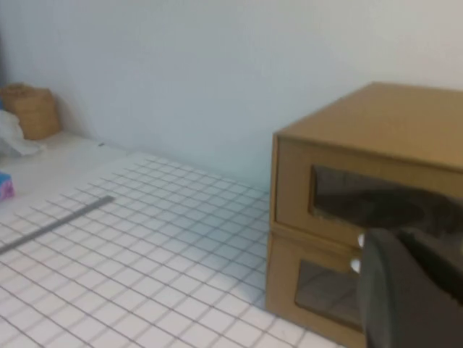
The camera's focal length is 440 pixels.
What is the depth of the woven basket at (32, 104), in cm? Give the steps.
Physical size ≈ 19.3 cm
Edge pixels: (20, 83), (43, 137)
Size in pixels = √((43 - 20)² + (137 - 83)²) = 59 px
Distance = focal length · physical size / size in pixels = 440 · 19.3 / 59 = 143.9 cm
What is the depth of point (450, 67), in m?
0.75
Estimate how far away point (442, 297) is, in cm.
7.1
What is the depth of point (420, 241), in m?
0.10
